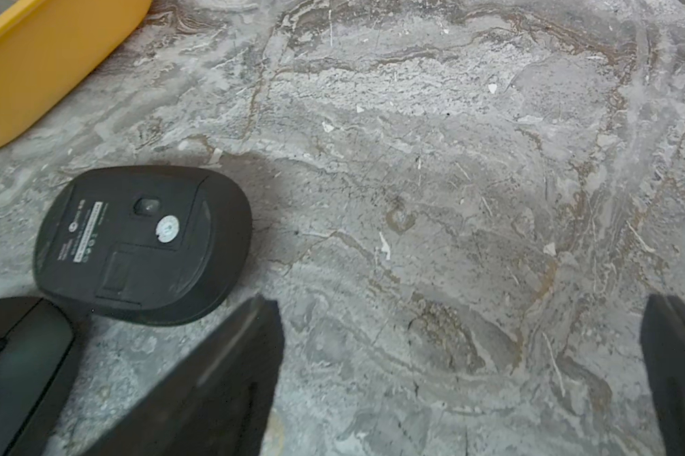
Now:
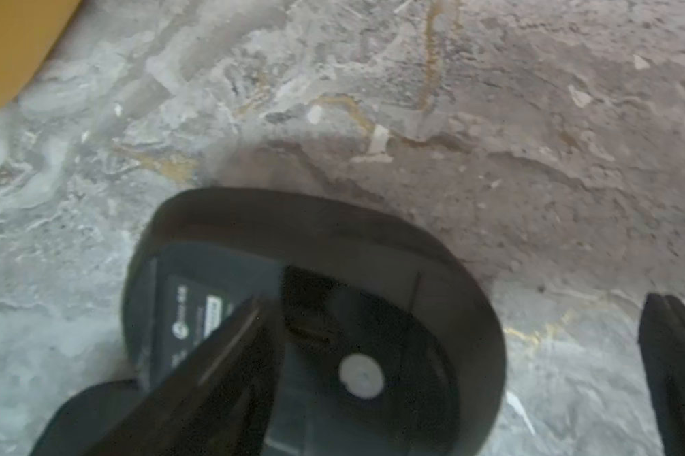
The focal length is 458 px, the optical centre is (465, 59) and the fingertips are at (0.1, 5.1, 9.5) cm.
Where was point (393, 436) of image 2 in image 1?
[177, 261]
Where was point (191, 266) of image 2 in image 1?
[91, 190]
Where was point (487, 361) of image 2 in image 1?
[239, 224]
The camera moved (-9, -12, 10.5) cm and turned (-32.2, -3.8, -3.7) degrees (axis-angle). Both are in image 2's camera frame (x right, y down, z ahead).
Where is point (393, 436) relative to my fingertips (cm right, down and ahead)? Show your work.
Match in image 1: (177, 261)
Lens distortion: small
Without the rotation = (177, 261) rotated by (32.2, 3.8, 3.7) degrees = (232, -27)
Parallax in y = -27 - 436 = -463 px
Pixels from centre = -27 - 59 = -86 px
Depth = (focal length × move down - pixels from centre × move ahead) / parallax = (458 × (-12) - (-86) × 10.5) / (-463) = (-5496 - (-903)) / (-463) = -4593 / (-463) = 9.9 cm
Right of the camera ≈ -1.6 cm
Down from the camera ≈ 7.7 cm
Offset = (right, down, depth) - fingertips = (-1.6, 7.7, 9.9) - (0.1, 5.1, 9.5) = (-1.7, 2.6, 0.4) cm
If I closed now, would that point be between the fingertips? no
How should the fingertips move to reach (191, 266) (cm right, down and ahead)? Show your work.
Match in image 1: (91, 190)
Lens distortion: small
Without the rotation = (91, 190) rotated by (32.2, 3.8, 3.7) degrees = (135, -98)
Parallax in y = -98 - 266 = -364 px
Pixels from centre = -98 - 59 = -157 px
Depth = (focal length × move down - pixels from centre × move ahead) / parallax = (458 × (-12) - (-157) × 10.5) / (-364) = (-5496 - (-1648.5)) / (-364) = -3847.5 / (-364) = 10.6 cm
Right of the camera ≈ -6.3 cm
Down from the camera ≈ 4.5 cm
Offset = (right, down, depth) - fingertips = (-6.3, 4.5, 10.6) - (0.1, 5.1, 9.5) = (-6.4, -0.6, 1.1) cm
If I closed now, would that point be between the fingertips? no
